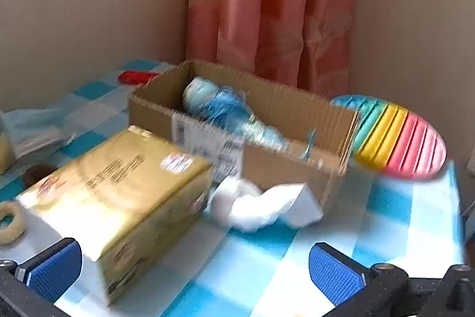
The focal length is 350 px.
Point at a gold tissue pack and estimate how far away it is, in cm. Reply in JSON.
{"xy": [123, 196], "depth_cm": 25.1}
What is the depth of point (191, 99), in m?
0.42
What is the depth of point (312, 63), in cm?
77.1
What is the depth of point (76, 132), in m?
0.42
